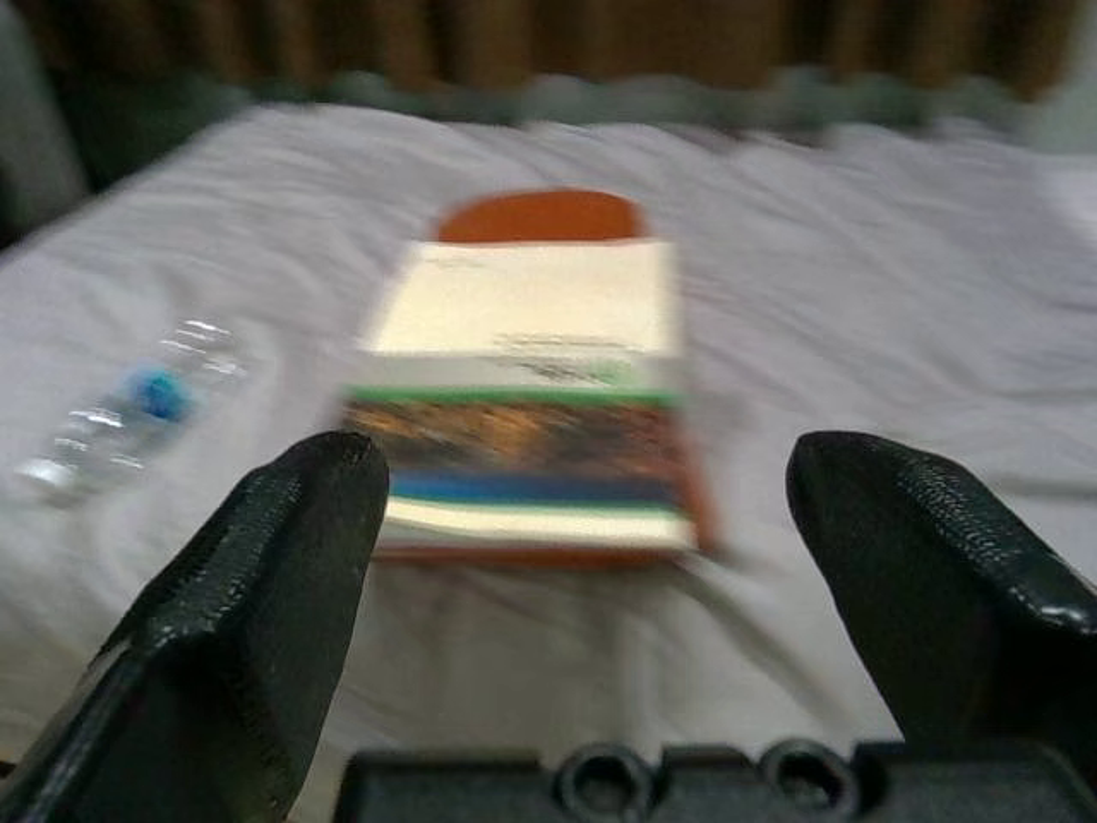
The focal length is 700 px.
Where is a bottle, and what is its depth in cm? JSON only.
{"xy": [108, 438], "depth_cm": 54.3}
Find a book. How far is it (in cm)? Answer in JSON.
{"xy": [516, 386], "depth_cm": 40.7}
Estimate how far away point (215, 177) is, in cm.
97.8
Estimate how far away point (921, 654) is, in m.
0.07
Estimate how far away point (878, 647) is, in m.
0.08
